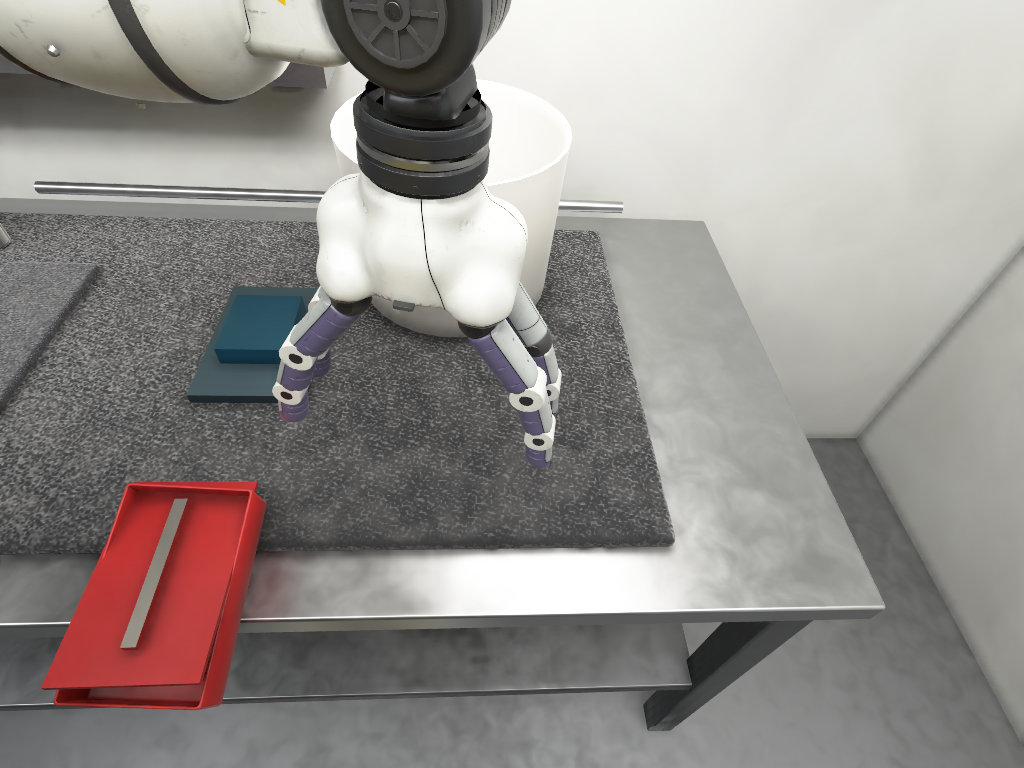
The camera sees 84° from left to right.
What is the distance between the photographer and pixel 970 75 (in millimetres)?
1103

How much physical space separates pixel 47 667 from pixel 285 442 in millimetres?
754

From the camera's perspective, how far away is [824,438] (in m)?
2.008

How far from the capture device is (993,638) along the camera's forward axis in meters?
1.484

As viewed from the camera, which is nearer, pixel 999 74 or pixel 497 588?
pixel 497 588

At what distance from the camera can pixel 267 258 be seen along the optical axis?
3.409 ft

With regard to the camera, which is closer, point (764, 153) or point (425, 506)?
point (425, 506)

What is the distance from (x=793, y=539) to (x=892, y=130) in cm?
93.8

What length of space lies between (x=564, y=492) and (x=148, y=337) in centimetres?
68.5

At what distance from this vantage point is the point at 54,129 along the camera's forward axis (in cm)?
110.5

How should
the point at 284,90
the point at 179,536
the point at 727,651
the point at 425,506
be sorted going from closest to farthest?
the point at 179,536
the point at 425,506
the point at 727,651
the point at 284,90

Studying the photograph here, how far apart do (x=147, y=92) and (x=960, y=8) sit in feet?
4.323

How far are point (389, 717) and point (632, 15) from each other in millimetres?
1563

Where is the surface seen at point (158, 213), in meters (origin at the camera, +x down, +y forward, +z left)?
(-0.342, 1.147, 0.709)

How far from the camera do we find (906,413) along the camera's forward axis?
1787 mm

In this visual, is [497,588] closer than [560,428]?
Yes

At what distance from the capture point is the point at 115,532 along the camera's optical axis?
0.626 meters

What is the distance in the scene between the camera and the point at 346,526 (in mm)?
703

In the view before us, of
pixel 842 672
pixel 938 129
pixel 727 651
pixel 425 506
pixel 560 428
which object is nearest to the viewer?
pixel 425 506

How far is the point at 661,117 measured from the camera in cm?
113.8

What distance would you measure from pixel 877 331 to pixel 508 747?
147.0cm

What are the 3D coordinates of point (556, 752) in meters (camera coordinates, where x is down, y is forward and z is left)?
(0.858, 1.331, -0.104)

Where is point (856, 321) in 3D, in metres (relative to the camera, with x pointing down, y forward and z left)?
(-0.173, 1.586, -0.956)
